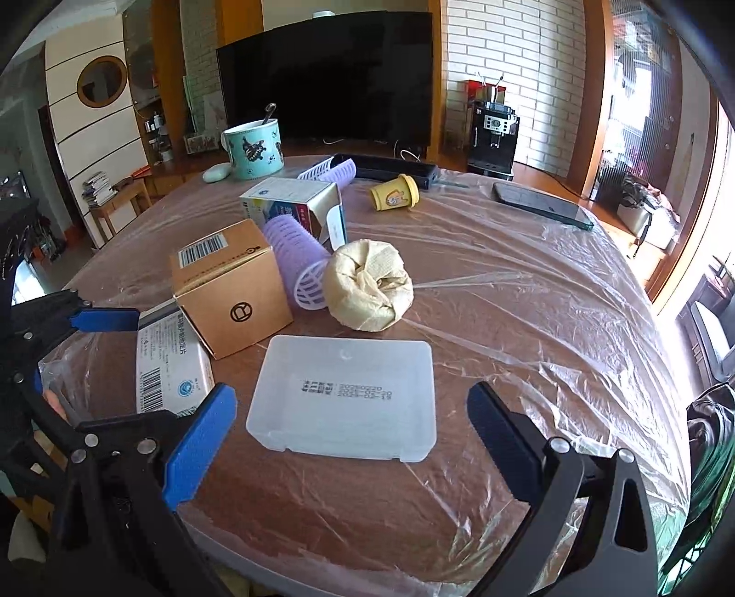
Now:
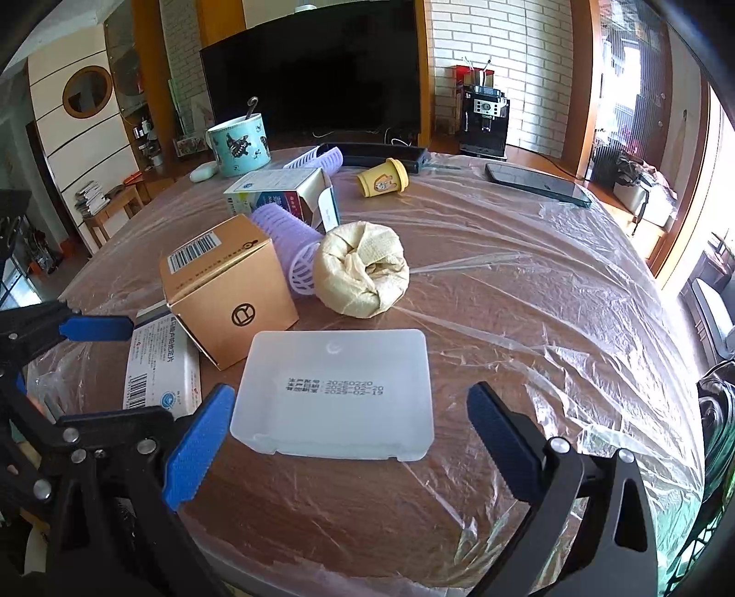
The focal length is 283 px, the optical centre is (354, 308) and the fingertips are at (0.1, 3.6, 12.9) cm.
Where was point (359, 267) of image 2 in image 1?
[372, 283]
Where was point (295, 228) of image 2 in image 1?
[305, 243]
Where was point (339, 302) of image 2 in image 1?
[358, 318]
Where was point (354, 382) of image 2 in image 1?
[365, 387]
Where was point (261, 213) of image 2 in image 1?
[275, 224]
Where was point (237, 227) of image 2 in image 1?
[244, 231]
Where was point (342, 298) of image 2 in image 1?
[362, 315]
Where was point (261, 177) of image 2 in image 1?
[276, 185]
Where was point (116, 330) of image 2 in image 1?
[125, 321]
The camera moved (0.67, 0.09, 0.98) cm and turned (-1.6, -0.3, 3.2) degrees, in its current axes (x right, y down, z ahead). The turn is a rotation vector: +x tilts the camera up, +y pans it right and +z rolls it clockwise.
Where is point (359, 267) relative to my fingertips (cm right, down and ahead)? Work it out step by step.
Match in image 1: (372, 283)
Lens distortion: small
Without the rotation = (372, 283) rotated by (1.6, 0.3, -3.2) degrees = (372, 274)
Disparity in x = 372 - 359 = 13 px
Pixels from centre = 372 - 354 = 18 px
Depth = (focal length * move right - pixels from centre * move ahead) / disparity = (283 * 0.67 - 18 * 0.98) / 13 = (189.61 - 17.64) / 13 = 171.97 / 13 = 13.2 cm
Right of the camera = (x - centre x) * depth / focal length = (359 - 354) * 13.2 / 283 = 0.2 cm
Down from the camera = (y - centre y) * depth / focal length = (267 - 308) * 13.2 / 283 = -1.9 cm
Offset = (right, down, depth) - fingertips = (0.2, -1.9, 13.2) - (0.1, 3.6, 12.9) = (0.1, -5.5, 0.3) cm
Between the fingers? no
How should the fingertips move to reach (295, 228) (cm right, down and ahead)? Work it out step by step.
Match in image 1: (305, 243)
Lens distortion: too large to triangulate
Depth by eye: about 15.9 cm
Right of the camera: about -3.5 cm
Down from the camera: about -4.7 cm
Offset = (right, down, depth) - fingertips = (-3.5, -4.7, 15.9) - (0.1, 3.6, 12.9) = (-3.6, -8.3, 3.0) cm
Between the fingers? no
